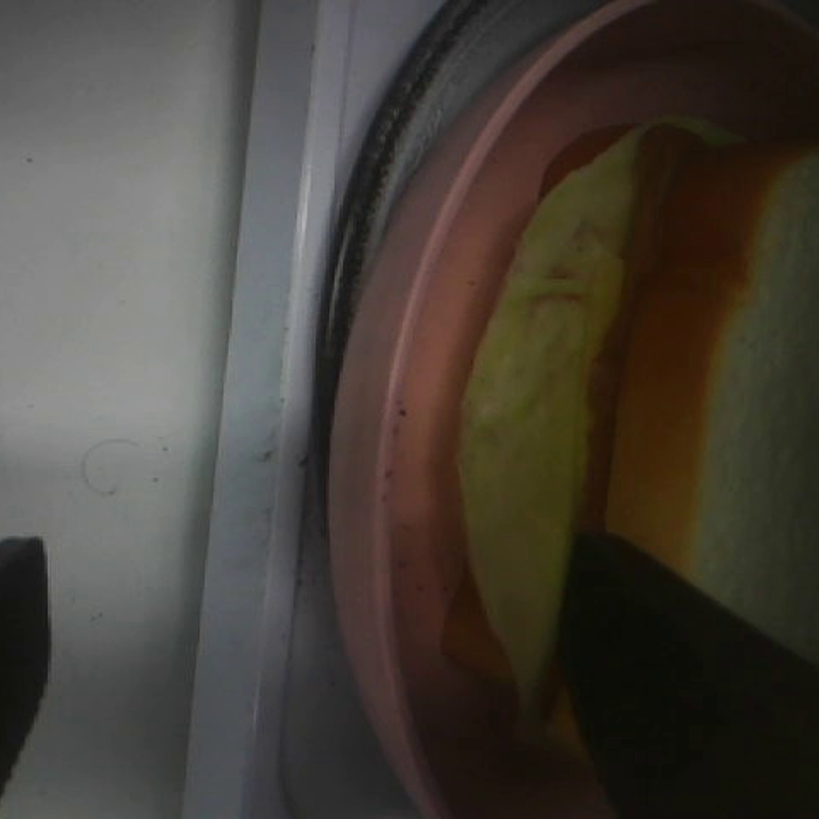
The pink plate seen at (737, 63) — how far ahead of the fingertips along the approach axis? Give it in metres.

0.098 m

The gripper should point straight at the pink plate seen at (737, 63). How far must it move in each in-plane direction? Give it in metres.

right by 0.097 m and up by 0.069 m

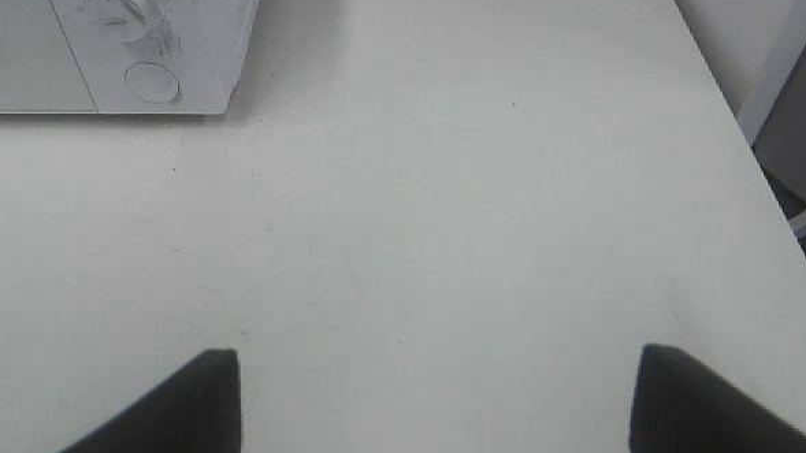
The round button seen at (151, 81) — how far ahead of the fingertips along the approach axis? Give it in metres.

0.391 m

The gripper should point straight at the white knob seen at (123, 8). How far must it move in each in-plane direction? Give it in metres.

left by 0.186 m and up by 0.042 m

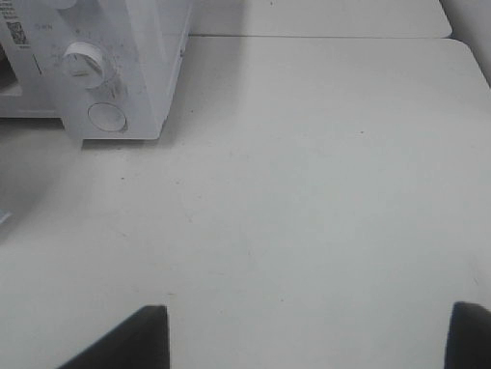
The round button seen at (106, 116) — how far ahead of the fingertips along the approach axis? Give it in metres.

0.390 m

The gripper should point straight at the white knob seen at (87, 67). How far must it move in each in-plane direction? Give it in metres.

left by 0.186 m and up by 0.040 m

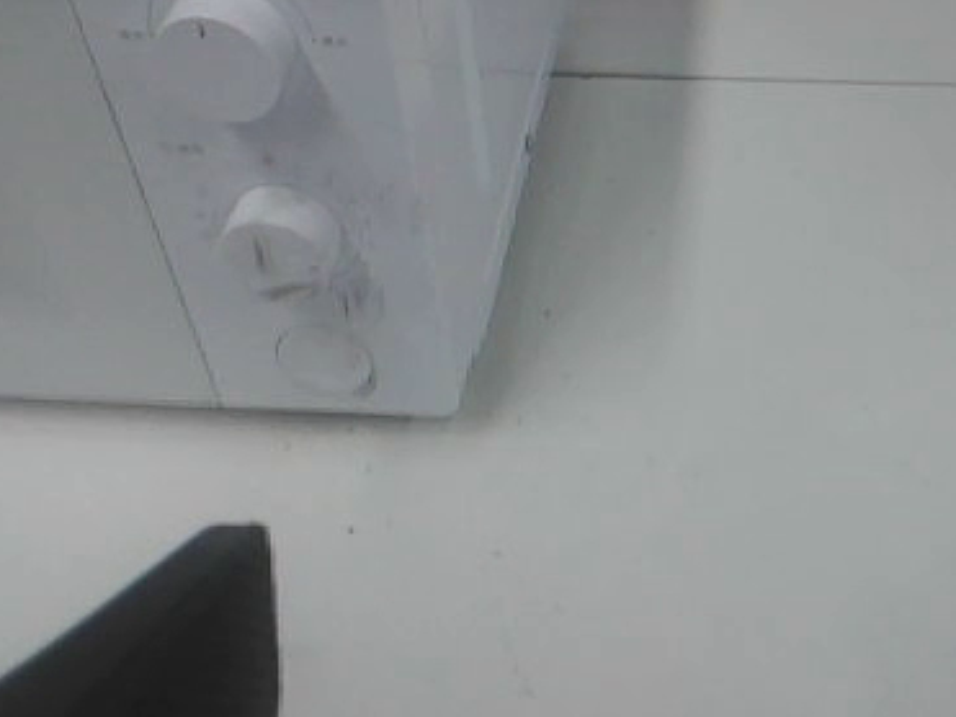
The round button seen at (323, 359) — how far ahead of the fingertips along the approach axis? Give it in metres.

0.332 m

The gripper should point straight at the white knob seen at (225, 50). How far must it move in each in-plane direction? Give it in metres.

left by 0.111 m and up by 0.003 m

